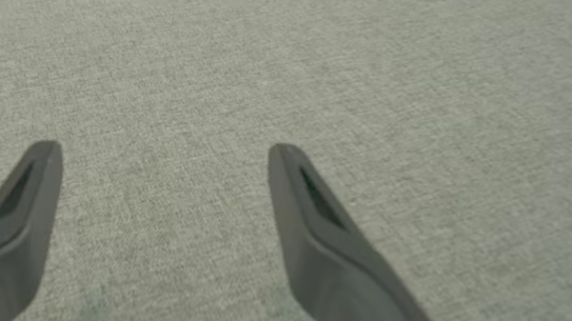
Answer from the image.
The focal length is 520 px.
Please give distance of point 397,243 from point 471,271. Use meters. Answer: 0.019 meters.
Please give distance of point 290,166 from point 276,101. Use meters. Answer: 0.095 meters.
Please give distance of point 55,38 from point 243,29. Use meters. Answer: 0.087 meters.
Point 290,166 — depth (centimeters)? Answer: 10.5 centimeters.
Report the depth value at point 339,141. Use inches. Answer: 7.2 inches.
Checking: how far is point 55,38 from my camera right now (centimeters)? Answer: 21.4 centimeters.
